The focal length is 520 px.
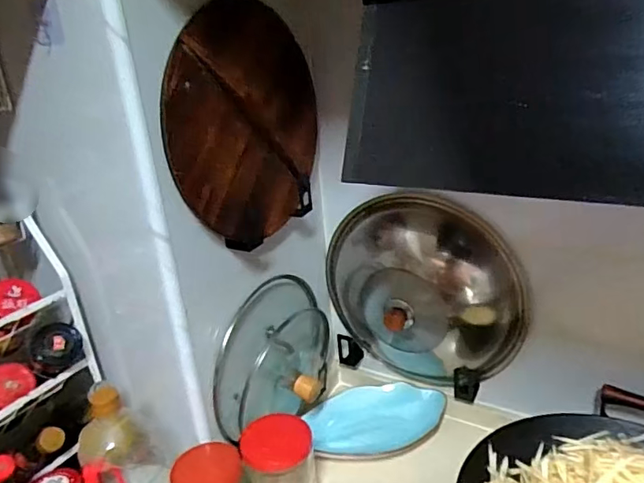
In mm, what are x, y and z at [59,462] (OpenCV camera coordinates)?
(-390, 329, 767)

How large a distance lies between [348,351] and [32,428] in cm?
55.1

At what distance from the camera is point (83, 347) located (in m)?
0.772

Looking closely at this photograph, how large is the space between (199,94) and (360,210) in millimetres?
369

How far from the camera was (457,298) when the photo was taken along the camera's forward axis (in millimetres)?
873

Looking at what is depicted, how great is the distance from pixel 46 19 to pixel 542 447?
83.2 centimetres

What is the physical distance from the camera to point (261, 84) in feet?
2.337

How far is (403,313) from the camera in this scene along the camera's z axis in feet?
2.751

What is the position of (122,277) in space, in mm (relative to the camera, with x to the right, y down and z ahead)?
(-322, 59, 834)

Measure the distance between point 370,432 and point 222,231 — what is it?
18.72 inches

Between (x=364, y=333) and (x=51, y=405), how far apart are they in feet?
1.792

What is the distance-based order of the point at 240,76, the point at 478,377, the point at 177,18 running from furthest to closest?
the point at 478,377 → the point at 240,76 → the point at 177,18

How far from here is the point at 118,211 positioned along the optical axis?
817 mm

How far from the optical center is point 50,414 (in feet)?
2.699

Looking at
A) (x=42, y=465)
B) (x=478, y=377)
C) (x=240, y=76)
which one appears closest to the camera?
(x=240, y=76)

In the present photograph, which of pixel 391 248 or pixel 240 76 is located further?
pixel 391 248

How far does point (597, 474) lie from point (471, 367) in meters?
0.262

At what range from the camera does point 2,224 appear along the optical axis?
0.722m

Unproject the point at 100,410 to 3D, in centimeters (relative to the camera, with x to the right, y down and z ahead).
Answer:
(-27.9, 21.3, 65.0)

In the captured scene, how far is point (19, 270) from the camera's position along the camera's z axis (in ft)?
2.742

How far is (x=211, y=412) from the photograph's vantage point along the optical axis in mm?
750

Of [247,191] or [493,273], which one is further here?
[493,273]
